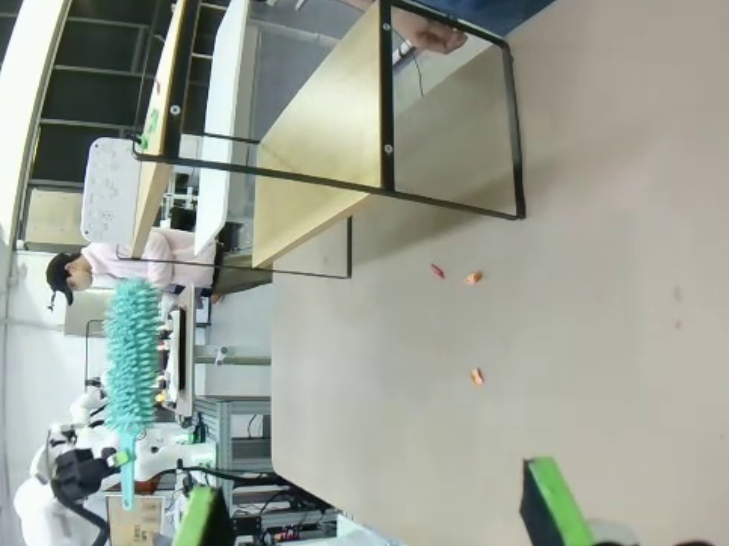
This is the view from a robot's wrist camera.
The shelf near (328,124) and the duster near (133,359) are 55.8 cm apart.
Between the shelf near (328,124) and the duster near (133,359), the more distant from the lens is the duster.
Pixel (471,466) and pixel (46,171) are 568.9 cm apart.
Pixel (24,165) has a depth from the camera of 472.0 cm.
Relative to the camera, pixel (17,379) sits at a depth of 474.9 cm.
